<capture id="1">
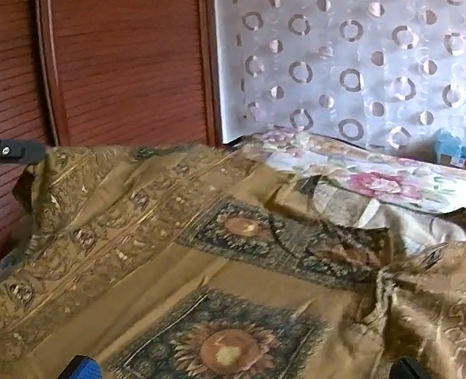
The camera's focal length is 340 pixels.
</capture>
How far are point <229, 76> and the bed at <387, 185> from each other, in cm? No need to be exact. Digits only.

160

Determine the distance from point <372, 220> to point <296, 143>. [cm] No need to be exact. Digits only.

111

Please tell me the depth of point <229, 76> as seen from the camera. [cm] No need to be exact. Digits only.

240

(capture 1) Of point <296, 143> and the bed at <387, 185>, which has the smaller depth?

bed at <387, 185>

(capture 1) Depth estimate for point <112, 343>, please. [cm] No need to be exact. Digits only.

23

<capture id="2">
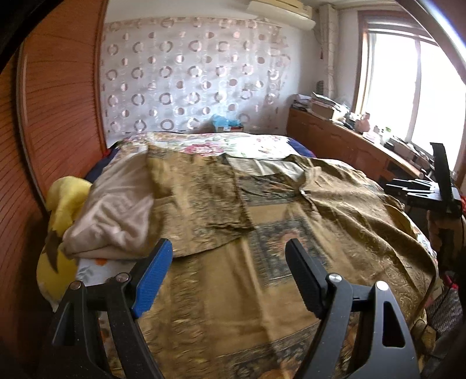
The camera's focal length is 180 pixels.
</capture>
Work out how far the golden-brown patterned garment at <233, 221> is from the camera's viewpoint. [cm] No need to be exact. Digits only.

25

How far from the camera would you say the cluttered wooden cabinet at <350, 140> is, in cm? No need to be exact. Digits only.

133

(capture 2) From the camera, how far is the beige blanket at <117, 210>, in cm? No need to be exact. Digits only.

21

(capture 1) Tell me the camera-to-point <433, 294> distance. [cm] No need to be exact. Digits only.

25

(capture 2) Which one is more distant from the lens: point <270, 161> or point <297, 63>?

point <297, 63>

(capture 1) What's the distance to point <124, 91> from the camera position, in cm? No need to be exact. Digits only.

105

